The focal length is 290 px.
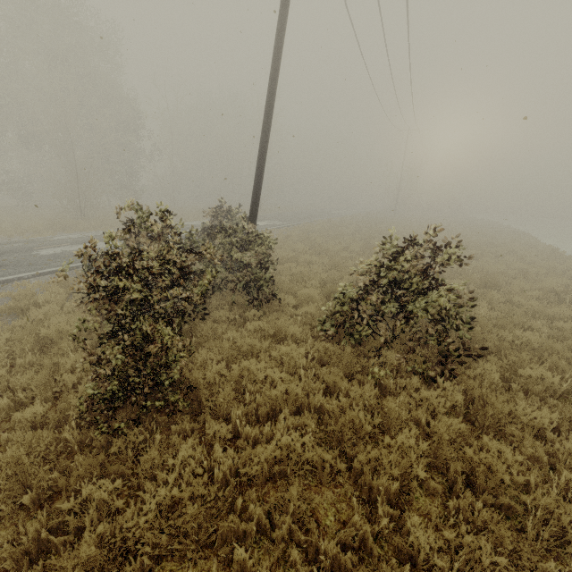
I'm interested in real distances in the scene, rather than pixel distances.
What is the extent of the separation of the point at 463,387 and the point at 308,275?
22.0 feet

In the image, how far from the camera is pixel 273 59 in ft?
24.0

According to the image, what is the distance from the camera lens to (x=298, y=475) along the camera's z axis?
3895 mm

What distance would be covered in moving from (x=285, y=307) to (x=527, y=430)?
601 cm

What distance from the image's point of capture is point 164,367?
4172mm

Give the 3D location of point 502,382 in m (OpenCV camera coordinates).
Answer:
(4.55, 2.02, 6.00)

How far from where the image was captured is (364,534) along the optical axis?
3.08m

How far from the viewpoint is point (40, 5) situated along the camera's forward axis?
20.0 m

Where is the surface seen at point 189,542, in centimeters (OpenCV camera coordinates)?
(-90, 238, 265)

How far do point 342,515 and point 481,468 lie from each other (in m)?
1.78

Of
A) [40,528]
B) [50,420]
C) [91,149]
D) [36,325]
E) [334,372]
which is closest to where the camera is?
[40,528]

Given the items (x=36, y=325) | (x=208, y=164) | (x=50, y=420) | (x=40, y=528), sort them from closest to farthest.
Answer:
1. (x=40, y=528)
2. (x=50, y=420)
3. (x=36, y=325)
4. (x=208, y=164)

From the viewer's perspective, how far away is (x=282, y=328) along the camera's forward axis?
269 inches

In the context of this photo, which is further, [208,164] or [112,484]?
[208,164]

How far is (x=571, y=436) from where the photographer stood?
4.20m

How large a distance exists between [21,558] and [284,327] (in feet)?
16.7

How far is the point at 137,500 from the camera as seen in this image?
11.5 ft

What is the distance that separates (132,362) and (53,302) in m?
5.96

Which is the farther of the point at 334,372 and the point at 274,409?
the point at 334,372

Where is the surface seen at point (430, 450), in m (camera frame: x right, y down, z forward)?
(1.99, 2.28, 3.95)

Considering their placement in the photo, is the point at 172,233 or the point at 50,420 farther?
the point at 50,420

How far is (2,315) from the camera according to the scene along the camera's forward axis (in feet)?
24.2
